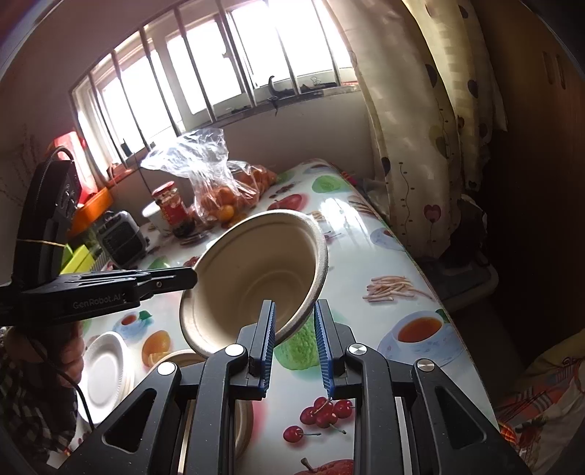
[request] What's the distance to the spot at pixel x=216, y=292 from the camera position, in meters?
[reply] 0.198 meters
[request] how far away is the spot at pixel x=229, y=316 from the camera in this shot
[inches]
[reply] 7.4 inches
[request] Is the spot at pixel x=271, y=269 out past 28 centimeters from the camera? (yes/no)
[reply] no
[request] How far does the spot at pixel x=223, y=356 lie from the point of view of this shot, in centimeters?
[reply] 7.3 centimeters
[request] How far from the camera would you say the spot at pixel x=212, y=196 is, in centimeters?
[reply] 49.4 centimeters
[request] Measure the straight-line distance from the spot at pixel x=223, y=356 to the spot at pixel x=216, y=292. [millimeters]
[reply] 132 millimeters
